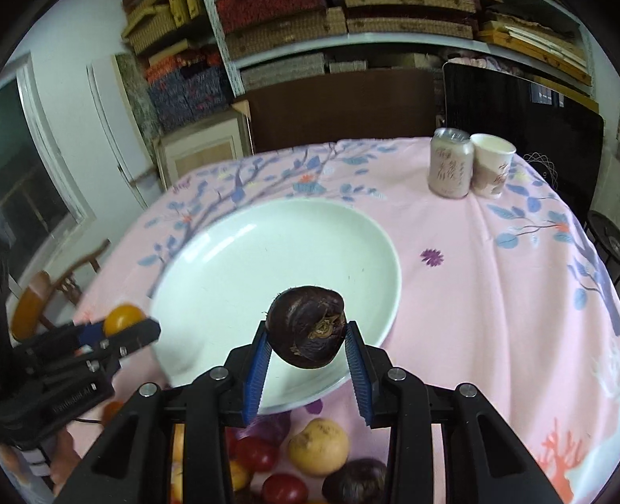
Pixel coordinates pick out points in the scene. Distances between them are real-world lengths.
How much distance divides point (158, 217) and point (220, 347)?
382mm

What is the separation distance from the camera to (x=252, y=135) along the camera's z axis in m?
1.045

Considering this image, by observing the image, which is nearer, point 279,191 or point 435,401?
point 435,401

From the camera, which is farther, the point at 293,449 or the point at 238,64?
the point at 238,64

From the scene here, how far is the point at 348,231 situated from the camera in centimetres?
26.6

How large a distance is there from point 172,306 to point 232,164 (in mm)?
416

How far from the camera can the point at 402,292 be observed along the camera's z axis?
0.218m

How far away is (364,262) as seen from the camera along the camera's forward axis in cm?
23.6

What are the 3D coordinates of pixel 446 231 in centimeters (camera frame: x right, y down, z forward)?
(16.4, -2.6, 26.2)

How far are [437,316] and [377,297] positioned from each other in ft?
0.198

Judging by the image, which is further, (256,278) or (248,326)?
(256,278)

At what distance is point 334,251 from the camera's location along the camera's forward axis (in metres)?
0.263

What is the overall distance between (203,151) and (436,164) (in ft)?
3.808

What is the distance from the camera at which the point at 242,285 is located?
0.850 feet

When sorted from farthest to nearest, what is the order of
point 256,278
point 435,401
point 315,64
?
1. point 315,64
2. point 256,278
3. point 435,401

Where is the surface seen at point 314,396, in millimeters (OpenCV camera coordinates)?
(3, 89, 132)

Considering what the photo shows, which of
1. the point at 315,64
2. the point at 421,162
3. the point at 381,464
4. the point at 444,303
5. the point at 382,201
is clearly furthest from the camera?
the point at 315,64

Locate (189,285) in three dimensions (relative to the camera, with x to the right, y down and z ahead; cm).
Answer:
(-14.5, 3.9, 26.6)

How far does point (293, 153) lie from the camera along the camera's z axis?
0.501 meters

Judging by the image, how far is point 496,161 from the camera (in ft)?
0.800

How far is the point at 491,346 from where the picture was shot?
6.02 inches

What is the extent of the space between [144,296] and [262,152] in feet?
3.146

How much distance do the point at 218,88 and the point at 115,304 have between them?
1196 millimetres
